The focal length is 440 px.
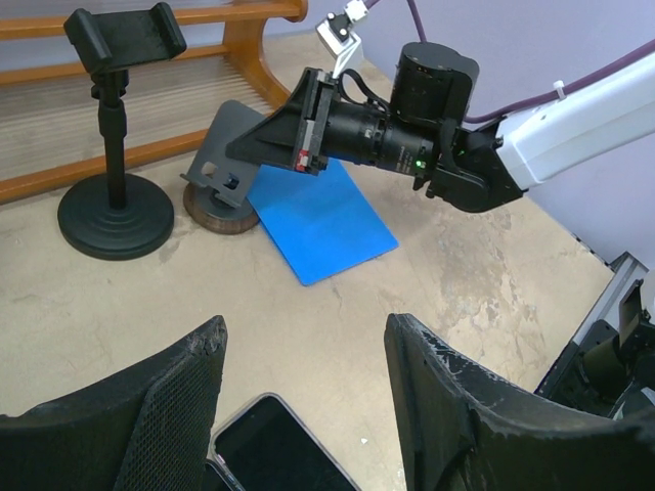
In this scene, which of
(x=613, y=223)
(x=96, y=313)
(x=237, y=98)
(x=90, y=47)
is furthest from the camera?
(x=613, y=223)

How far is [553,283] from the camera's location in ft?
2.073

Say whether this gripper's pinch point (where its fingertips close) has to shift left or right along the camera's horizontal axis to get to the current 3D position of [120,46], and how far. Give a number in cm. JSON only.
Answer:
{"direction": "left", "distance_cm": 13.9}

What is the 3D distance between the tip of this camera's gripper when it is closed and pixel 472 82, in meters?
0.292

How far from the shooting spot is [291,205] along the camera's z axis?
556 mm

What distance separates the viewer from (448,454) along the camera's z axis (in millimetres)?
92

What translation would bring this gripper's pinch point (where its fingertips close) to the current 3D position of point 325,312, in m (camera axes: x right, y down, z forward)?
(0.003, 0.047, 0.336)

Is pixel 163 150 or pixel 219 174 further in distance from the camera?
pixel 163 150

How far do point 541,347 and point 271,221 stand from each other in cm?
37.6

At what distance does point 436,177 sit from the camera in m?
0.404

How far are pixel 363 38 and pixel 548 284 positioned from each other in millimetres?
628

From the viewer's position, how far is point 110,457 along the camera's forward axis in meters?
0.070

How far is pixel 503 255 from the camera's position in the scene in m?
0.636

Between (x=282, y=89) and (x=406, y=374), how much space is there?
59.7cm

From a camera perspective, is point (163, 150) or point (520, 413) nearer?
point (520, 413)

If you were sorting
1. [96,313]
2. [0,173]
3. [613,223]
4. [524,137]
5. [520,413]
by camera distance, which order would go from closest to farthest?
[520,413] → [524,137] → [96,313] → [0,173] → [613,223]

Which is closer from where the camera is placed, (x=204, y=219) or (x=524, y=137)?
(x=524, y=137)

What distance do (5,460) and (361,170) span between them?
24.49 inches

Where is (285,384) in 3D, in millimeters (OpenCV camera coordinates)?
(-40, 133, 422)

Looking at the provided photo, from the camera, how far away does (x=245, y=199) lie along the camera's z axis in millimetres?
527

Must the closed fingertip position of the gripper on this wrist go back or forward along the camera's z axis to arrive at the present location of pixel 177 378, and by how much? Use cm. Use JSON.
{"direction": "back", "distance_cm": 4.9}

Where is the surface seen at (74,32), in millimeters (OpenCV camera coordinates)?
(-163, -137, 286)

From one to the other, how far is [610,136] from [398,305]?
0.920ft

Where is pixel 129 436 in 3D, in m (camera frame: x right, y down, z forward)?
(-0.035, 0.033, 0.077)

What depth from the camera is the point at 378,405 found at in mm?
437

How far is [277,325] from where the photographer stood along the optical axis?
0.457 metres

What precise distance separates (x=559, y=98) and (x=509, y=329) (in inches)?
11.97
